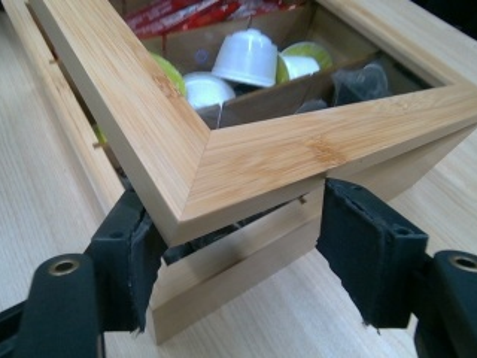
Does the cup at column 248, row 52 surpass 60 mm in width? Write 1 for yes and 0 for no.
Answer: 0
